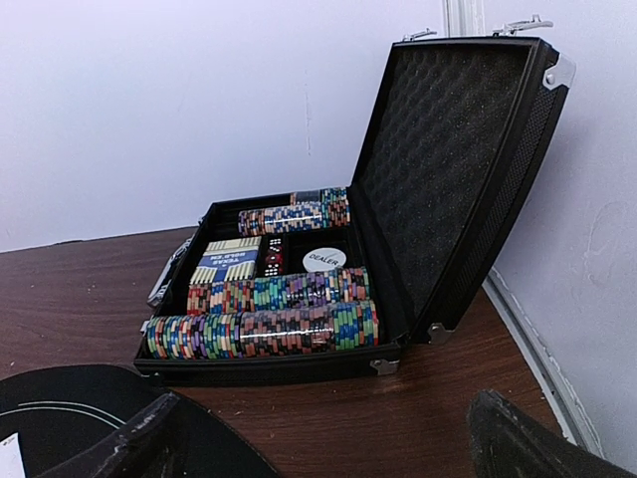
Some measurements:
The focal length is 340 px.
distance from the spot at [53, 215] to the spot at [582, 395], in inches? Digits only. 31.4
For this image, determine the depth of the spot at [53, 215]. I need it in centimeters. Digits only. 48.8
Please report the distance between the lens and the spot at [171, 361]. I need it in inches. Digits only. 8.7
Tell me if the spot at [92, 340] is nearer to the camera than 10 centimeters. no
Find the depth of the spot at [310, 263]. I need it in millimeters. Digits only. 360
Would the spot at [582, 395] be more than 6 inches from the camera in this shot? yes
